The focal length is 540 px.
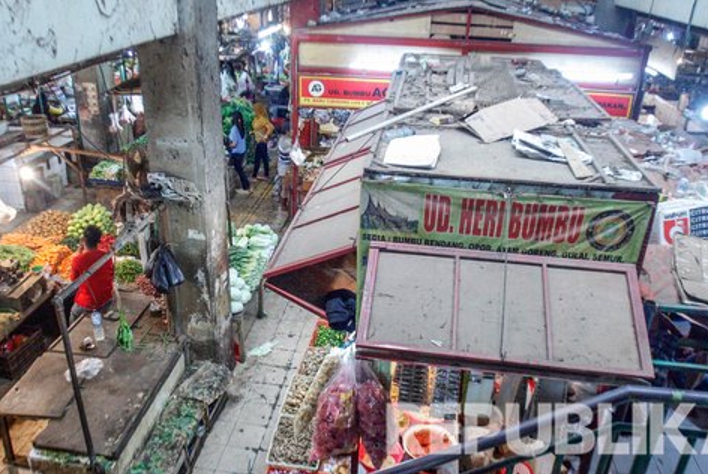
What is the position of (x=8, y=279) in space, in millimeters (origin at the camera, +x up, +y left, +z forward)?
(-701, 5773, 8780)

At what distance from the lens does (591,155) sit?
4949 mm

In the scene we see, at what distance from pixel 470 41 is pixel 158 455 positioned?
8.91 m

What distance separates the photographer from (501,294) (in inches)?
158

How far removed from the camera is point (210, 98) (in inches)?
262

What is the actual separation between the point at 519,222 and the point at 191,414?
490cm

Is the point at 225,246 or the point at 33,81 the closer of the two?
the point at 33,81

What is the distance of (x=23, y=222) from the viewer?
12427 mm

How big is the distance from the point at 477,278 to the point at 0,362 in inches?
300

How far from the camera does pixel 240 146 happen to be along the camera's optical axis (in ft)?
44.2

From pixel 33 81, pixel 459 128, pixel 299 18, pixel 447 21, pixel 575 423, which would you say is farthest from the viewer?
pixel 299 18

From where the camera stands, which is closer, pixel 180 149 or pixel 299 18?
pixel 180 149

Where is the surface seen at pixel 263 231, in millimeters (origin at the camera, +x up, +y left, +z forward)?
(134, 2025, 11865)

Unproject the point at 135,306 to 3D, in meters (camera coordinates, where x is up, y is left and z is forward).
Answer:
(-1.12, 3.57, 8.69)

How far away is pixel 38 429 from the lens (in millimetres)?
7505

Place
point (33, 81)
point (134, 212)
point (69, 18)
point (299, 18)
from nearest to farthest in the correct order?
point (69, 18) → point (33, 81) → point (134, 212) → point (299, 18)

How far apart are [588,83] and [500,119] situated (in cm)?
555

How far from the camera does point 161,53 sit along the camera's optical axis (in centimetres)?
607

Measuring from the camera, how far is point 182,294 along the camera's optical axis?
7.50 m

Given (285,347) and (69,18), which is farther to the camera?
(285,347)

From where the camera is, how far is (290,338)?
31.0 ft

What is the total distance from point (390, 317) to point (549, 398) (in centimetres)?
228

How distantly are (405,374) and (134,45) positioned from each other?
4.44 metres
